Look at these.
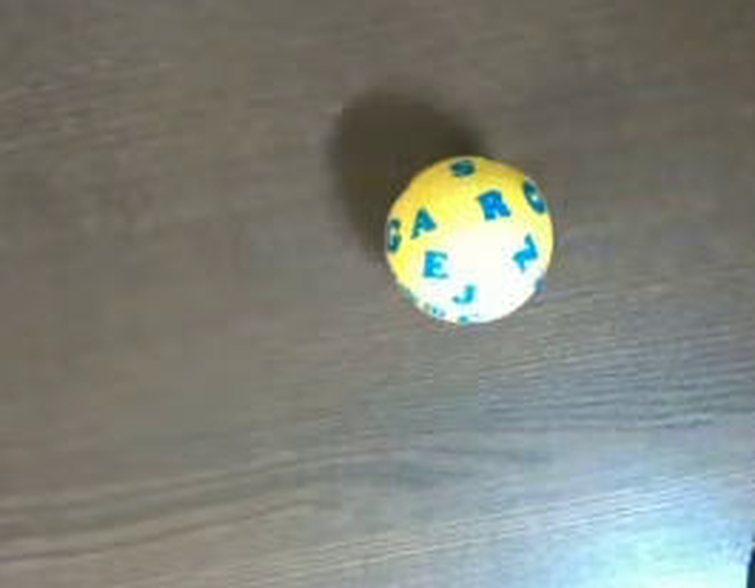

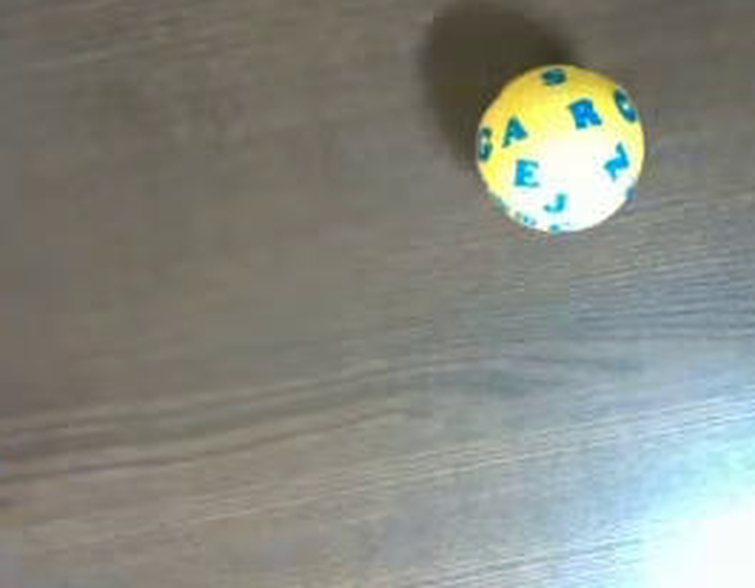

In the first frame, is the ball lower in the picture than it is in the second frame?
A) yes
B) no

A

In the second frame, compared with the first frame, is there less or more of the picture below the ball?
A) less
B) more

B

